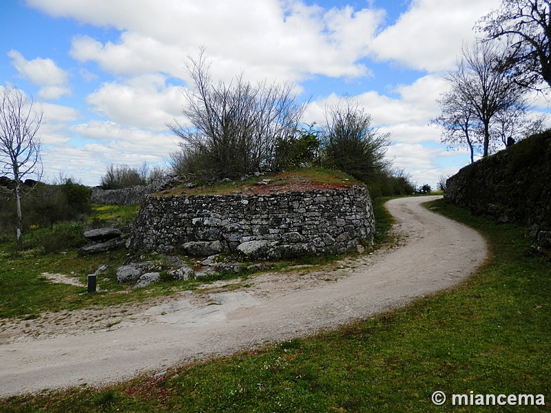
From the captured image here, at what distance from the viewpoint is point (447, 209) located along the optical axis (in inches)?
867

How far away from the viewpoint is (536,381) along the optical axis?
413 cm

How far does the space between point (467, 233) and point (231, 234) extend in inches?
466

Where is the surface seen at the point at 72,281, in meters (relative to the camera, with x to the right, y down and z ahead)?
(-8.55, 3.18, 12.60)

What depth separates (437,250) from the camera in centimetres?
1277

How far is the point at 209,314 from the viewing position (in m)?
7.83

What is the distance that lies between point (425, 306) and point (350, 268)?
4.16 metres

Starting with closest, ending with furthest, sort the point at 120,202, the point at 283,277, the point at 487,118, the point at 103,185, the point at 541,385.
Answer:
the point at 541,385 < the point at 283,277 < the point at 487,118 < the point at 120,202 < the point at 103,185

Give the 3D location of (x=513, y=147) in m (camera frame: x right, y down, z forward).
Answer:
(13.22, -3.27, 16.61)

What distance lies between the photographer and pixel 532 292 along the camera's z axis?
24.7ft

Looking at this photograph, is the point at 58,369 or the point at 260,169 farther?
the point at 260,169

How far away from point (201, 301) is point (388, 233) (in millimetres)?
11701

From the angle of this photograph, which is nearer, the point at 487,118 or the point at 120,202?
the point at 487,118

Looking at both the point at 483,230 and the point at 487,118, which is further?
the point at 487,118

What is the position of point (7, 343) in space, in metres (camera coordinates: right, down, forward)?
(-6.29, 3.22, 7.01)

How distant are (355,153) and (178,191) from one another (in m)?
15.0

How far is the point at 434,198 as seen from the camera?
100 ft

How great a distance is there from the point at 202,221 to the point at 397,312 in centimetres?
970

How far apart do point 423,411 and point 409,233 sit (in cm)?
1380

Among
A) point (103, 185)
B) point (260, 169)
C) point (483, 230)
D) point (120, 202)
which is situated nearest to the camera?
point (483, 230)

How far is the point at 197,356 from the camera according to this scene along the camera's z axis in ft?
19.1

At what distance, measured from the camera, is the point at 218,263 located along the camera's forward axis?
1233 cm

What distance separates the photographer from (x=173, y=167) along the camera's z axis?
38.9m
